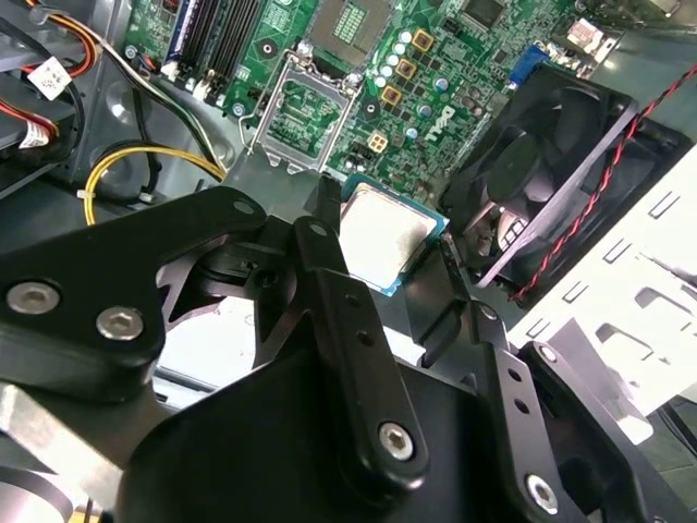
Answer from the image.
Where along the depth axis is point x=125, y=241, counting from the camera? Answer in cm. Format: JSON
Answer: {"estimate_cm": 8.0}
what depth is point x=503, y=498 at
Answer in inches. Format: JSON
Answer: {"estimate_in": 2.6}
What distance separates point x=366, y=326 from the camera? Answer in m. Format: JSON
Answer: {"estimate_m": 0.083}
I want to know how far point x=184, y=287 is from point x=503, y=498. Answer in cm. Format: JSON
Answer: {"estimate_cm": 7.9}
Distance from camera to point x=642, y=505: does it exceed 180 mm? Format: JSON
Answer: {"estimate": false}
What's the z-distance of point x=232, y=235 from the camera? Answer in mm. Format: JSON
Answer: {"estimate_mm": 99}
